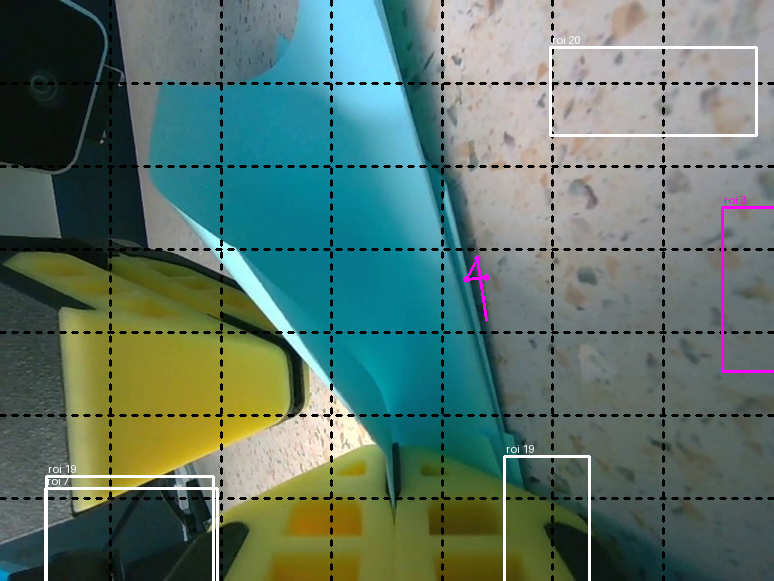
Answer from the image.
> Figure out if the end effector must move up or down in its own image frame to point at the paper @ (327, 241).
up
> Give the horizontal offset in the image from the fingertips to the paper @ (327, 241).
15 mm left
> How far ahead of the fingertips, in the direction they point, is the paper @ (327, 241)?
~28 mm
